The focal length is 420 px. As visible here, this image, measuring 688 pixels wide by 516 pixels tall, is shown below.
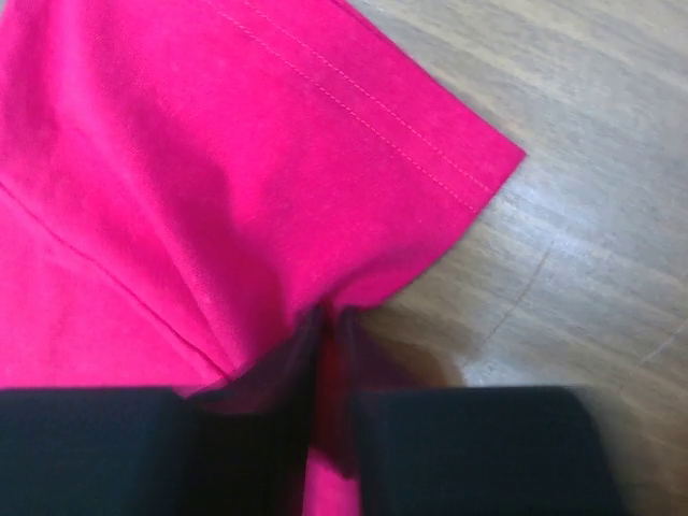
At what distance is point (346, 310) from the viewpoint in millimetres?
140

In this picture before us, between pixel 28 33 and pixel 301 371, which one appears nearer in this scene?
pixel 301 371

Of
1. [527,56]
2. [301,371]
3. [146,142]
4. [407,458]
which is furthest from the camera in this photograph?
[146,142]

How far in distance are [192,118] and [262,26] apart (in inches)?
1.49

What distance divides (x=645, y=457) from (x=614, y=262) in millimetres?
70

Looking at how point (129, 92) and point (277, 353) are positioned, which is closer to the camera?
point (277, 353)

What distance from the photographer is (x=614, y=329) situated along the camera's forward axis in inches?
5.29

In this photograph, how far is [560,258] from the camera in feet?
0.436

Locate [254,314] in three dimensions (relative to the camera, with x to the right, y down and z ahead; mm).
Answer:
(-33, 19, 150)

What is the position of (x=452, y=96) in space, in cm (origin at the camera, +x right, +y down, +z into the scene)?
(3.2, -5.0, 12.8)

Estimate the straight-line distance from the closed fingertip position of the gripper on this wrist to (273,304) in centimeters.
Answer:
2.0

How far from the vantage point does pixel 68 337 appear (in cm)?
17.7

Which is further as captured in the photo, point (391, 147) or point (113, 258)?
point (113, 258)

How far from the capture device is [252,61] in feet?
0.445

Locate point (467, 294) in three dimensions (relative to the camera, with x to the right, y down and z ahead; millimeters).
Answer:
(40, 11, 141)

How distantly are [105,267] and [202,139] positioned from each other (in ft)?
0.210

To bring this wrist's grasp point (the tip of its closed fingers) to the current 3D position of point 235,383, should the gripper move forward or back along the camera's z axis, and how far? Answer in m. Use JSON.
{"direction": "back", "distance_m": 0.066}

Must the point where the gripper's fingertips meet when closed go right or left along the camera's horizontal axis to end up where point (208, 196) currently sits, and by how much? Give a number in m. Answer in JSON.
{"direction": "left", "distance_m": 0.042}

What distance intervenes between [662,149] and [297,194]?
4.33 inches

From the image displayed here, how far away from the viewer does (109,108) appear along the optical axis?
0.141 meters

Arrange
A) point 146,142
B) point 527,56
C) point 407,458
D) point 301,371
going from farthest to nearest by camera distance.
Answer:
point 146,142 → point 527,56 → point 301,371 → point 407,458

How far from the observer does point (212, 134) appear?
0.142 m

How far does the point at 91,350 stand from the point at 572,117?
0.651 feet

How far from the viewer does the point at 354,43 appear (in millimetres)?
130

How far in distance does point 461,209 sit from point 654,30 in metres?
0.070

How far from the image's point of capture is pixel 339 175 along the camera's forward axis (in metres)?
0.137

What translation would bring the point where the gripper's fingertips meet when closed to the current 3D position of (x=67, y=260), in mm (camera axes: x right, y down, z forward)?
(-105, -19, 17)
